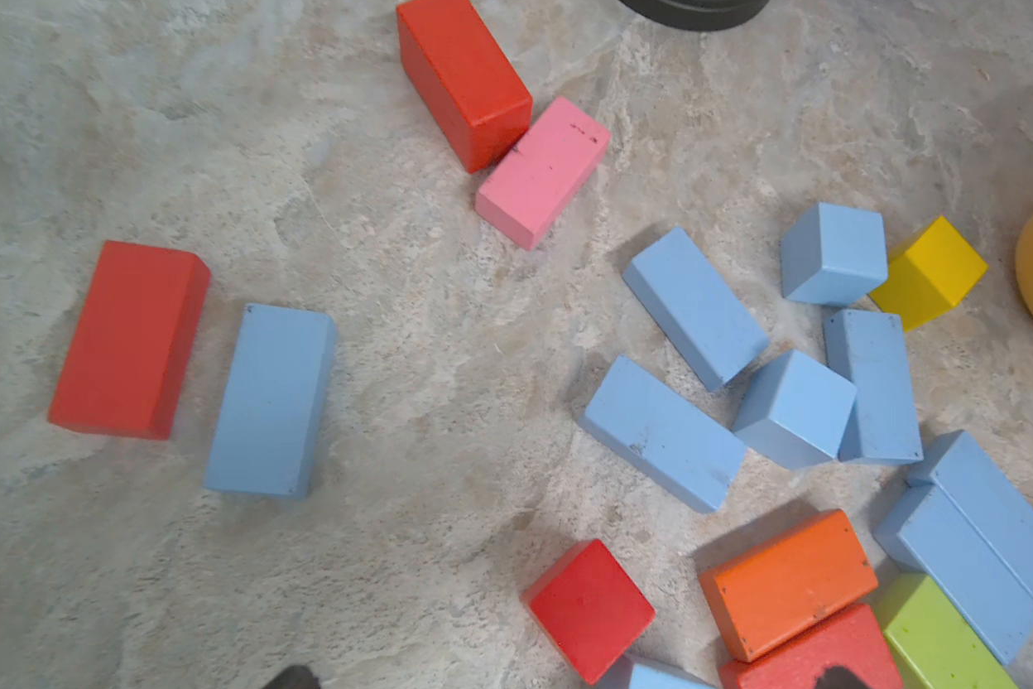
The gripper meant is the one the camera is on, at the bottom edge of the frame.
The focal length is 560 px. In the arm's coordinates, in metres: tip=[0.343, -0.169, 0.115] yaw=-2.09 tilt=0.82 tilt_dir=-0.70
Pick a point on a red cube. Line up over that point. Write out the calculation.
Red cube: pixel (588, 604)
Where the gripper would land: (516, 630)
Error right in the picture ≈ 0.019 m
Error up in the picture ≈ 0.009 m
Picture right, in the arm's axes = (cos(yaw), sin(yaw)) = (cos(-2.09), sin(-2.09)) = (-0.496, -0.868)
Picture up, in the arm's axes = (-sin(yaw), cos(yaw)) = (0.868, -0.496)
Move = error right × picture right + error up × picture up = 0.019 × (-0.496, -0.868) + 0.009 × (0.868, -0.496) = (-0.002, -0.021) m
New position = tip + move = (0.343, -0.169) + (-0.002, -0.021) = (0.341, -0.190) m
Length of the move = √((-0.002)² + (-0.021)²) = 0.021 m
Lined up already (within 0.02 m)? 0.021 ≥ 0.02, so no
